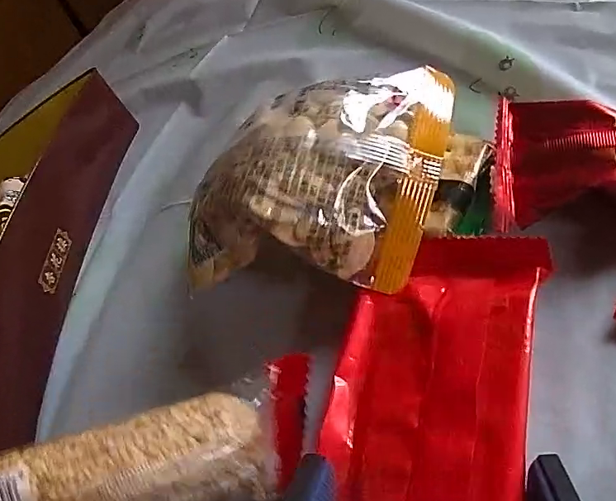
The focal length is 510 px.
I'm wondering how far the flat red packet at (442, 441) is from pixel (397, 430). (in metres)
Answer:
0.013 m
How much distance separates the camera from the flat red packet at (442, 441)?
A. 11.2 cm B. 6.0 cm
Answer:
A. 11.2 cm
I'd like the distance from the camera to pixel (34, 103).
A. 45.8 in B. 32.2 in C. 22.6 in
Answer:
C. 22.6 in
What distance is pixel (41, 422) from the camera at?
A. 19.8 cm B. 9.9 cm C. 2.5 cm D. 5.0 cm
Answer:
A. 19.8 cm
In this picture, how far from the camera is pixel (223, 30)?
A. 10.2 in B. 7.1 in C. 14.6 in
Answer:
C. 14.6 in
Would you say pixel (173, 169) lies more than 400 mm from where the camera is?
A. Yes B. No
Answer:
B. No
